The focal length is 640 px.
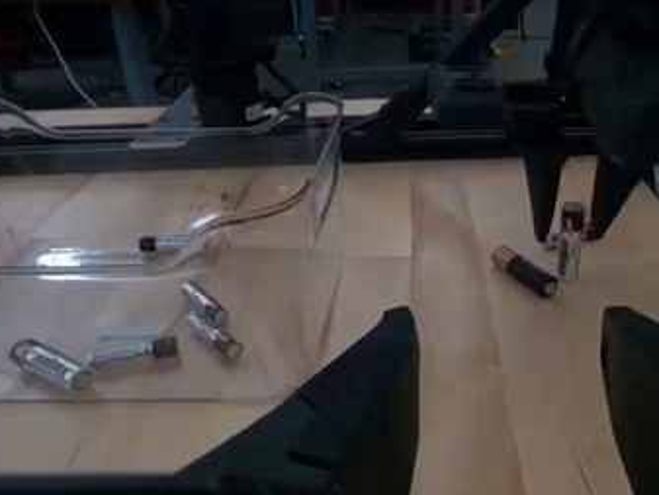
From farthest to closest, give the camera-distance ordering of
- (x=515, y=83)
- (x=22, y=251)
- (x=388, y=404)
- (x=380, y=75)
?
(x=380, y=75) > (x=22, y=251) > (x=515, y=83) > (x=388, y=404)

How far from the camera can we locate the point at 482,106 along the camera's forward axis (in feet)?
0.99

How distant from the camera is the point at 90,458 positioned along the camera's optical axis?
307 millimetres

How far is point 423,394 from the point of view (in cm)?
31.4

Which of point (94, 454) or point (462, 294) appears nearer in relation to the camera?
point (94, 454)

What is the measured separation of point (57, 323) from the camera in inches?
15.85

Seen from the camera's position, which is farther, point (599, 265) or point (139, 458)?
point (599, 265)

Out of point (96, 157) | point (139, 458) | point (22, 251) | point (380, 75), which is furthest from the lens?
point (380, 75)

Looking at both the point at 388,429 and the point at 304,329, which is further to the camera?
the point at 304,329

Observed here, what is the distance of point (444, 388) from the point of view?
1.031 ft

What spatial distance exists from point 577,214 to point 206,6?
327 millimetres

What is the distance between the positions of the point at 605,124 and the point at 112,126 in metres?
0.52

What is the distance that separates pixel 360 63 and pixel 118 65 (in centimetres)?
110.6

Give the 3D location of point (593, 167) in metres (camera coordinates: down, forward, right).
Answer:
(-0.070, 0.521, 0.229)

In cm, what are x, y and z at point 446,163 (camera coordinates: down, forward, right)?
(-7.5, 55.7, 10.5)

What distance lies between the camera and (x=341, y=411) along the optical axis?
0.234 feet

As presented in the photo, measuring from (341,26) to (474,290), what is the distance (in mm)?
3152

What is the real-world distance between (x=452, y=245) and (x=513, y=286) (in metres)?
0.06

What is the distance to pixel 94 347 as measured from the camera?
37.9 centimetres

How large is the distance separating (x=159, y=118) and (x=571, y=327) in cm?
45.7

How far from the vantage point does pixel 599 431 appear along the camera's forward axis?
276 millimetres

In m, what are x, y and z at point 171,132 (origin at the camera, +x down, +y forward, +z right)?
(-0.105, 0.608, -0.140)

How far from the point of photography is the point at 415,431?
97 millimetres
